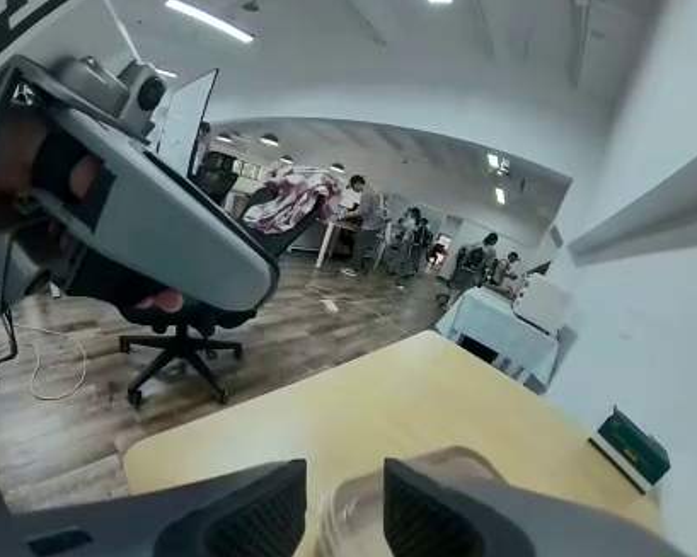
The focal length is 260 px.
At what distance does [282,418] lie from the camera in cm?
21.6

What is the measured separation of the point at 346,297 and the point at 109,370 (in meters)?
2.367

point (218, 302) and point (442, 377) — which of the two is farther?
point (442, 377)

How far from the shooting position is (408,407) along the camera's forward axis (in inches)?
11.27

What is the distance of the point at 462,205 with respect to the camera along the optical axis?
179.24 inches

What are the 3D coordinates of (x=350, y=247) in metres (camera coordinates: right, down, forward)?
(0.031, -0.568, 4.806)

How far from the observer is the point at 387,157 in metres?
4.911

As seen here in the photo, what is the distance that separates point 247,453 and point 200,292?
15.7 centimetres

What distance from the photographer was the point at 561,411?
0.402 meters

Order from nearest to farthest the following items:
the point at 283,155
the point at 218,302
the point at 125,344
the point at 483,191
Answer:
1. the point at 218,302
2. the point at 125,344
3. the point at 483,191
4. the point at 283,155

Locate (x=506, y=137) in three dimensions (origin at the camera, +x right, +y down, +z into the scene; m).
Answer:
(1.563, -1.486, 2.316)

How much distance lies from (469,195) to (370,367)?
497.9 centimetres

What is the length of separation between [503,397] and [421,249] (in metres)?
4.663

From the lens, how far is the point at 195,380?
1056mm

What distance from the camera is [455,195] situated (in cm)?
458.2

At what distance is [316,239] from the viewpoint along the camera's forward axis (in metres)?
4.304

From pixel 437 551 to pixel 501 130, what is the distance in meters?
3.197

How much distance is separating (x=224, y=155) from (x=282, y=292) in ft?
4.495

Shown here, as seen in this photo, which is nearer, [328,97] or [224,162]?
[224,162]

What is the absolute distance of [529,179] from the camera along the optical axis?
4.304m

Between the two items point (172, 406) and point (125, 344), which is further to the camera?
point (125, 344)

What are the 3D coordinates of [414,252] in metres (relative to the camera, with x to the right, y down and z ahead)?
(1.254, -0.506, 4.894)

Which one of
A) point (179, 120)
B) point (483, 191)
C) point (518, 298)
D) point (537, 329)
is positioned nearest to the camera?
point (537, 329)
